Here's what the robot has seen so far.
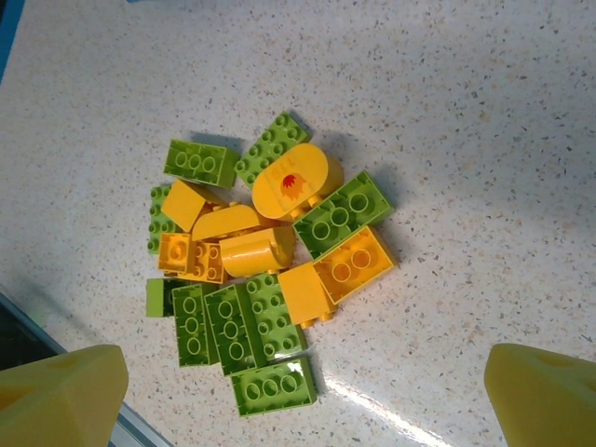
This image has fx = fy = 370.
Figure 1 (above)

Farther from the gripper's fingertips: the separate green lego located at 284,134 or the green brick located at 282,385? the separate green lego
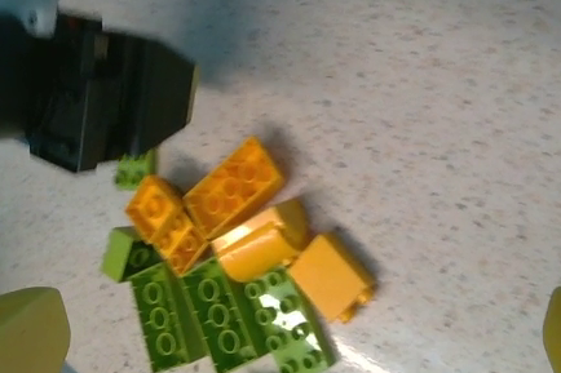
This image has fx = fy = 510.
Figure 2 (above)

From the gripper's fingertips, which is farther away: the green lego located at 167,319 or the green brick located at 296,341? the green lego
